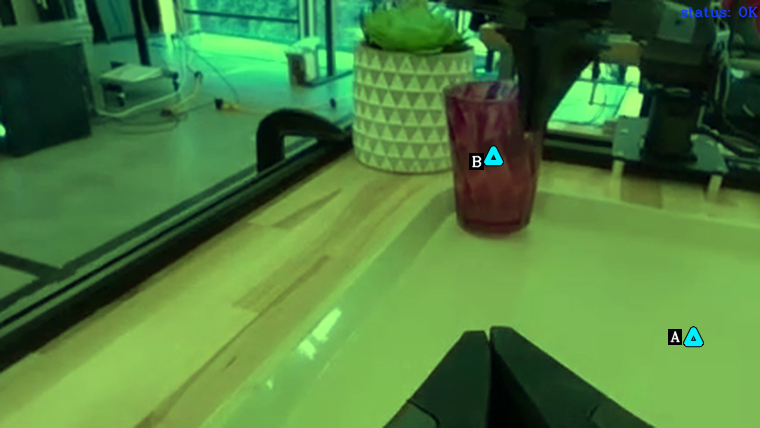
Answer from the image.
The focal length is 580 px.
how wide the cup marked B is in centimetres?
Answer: 7.3
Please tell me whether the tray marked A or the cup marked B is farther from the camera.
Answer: cup
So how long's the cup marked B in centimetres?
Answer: 13.0
